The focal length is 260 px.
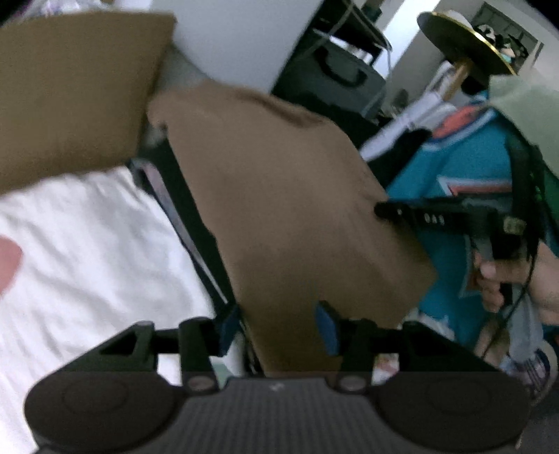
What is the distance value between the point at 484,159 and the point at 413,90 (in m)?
2.188

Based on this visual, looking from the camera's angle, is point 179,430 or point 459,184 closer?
point 179,430

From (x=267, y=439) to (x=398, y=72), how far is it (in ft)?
7.056

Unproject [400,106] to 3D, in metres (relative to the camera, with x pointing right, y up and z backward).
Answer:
(0.947, 1.071, -1.696)

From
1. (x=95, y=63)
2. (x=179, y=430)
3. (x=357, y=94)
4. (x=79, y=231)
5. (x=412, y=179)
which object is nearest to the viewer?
(x=179, y=430)

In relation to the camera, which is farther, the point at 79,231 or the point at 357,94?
the point at 357,94

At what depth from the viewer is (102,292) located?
17.7 centimetres

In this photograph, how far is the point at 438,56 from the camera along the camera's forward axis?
5.050 ft

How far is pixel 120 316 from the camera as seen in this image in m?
0.173

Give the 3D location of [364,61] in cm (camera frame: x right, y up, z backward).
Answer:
(21.8, 47.1, -53.3)

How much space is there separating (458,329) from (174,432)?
14.95 inches

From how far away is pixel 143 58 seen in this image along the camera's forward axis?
173 mm

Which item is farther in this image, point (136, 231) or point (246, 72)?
point (246, 72)

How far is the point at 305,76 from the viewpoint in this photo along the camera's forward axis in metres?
0.493

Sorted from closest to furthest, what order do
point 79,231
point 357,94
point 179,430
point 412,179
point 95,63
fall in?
point 179,430 → point 95,63 → point 79,231 → point 412,179 → point 357,94

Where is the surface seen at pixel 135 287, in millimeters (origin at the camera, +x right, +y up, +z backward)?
(-127, -41, -193)

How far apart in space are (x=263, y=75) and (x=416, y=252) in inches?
12.39

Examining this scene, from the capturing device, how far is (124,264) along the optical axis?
0.661 feet

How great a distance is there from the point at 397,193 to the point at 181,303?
0.281 meters

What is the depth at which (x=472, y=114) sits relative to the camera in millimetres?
221

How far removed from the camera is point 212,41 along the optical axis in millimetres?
228

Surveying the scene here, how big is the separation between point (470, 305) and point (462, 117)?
24.6 centimetres

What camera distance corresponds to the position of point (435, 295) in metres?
0.296
